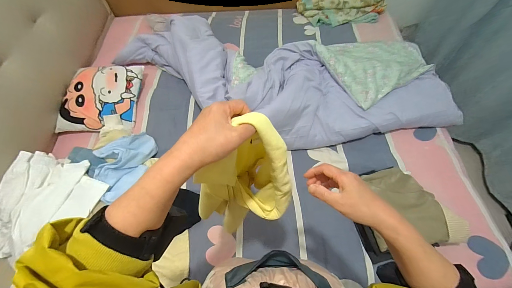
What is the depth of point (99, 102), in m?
1.086
